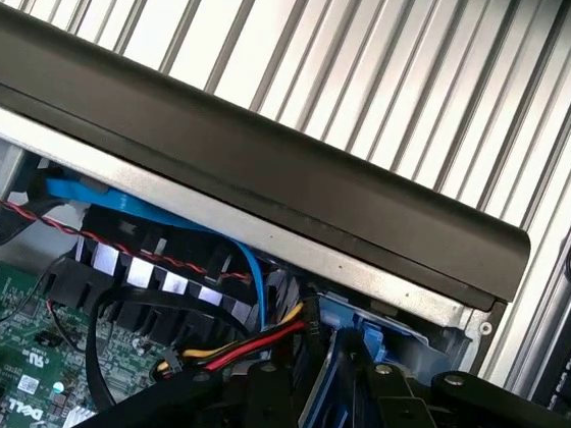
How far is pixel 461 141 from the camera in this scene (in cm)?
33.5

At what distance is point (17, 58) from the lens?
15.3cm

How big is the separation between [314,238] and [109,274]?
0.14 m

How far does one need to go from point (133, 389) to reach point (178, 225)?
19.6 centimetres

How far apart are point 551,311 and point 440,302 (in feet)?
0.80

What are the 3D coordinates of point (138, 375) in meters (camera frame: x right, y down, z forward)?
(-0.112, 0.123, 0.299)

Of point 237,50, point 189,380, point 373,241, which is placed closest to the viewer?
point 189,380

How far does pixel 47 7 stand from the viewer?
33.0cm

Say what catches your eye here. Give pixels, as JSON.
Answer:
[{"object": "disk", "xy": [329, 400]}]

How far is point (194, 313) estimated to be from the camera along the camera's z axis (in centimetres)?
22.7

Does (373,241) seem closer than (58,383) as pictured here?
Yes

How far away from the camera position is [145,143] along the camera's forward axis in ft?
0.50

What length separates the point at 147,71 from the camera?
0.523 ft

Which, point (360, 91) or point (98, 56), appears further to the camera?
point (360, 91)

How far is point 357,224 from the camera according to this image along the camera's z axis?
0.15 m

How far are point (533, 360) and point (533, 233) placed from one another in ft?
0.35

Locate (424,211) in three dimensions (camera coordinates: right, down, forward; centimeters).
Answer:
(5.4, -0.1, 15.6)

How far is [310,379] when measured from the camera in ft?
0.56
